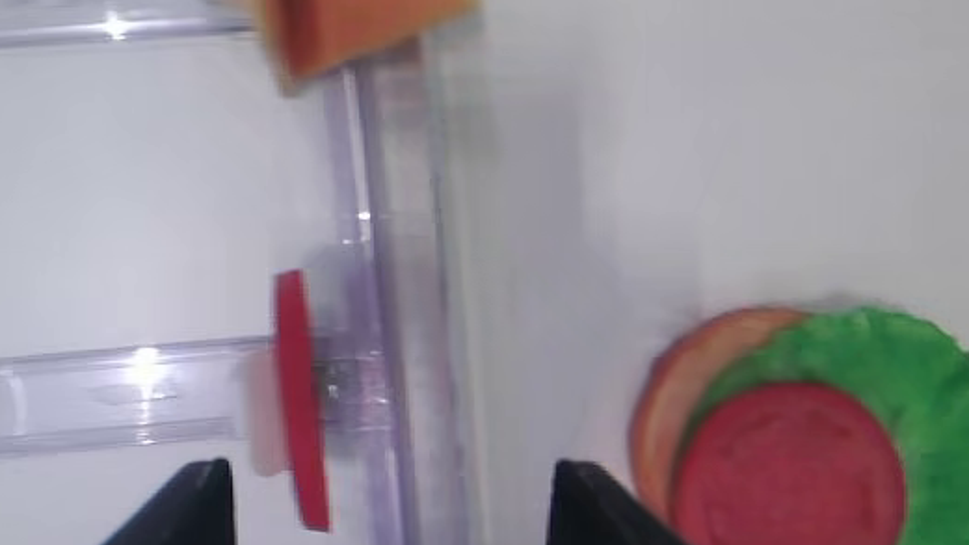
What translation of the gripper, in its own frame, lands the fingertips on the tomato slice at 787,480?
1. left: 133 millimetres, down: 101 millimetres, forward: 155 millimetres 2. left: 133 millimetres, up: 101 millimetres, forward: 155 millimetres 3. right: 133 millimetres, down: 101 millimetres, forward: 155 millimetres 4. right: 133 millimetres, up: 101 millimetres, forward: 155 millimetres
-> 3
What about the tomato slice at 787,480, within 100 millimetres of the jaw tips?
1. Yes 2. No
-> 2
